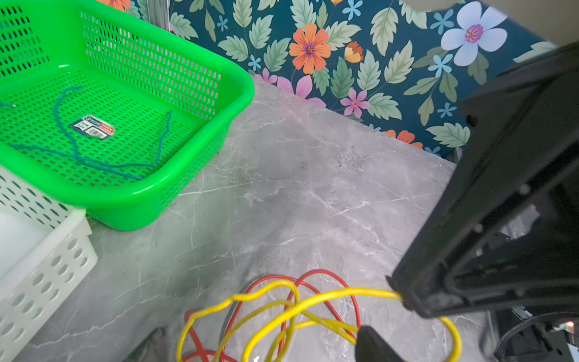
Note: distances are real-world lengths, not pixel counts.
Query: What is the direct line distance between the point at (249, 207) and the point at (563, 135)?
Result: 287 mm
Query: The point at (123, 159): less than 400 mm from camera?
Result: yes
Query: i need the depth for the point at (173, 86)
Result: 387 mm
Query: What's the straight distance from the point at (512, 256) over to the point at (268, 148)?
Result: 349 mm
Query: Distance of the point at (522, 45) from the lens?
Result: 460 mm
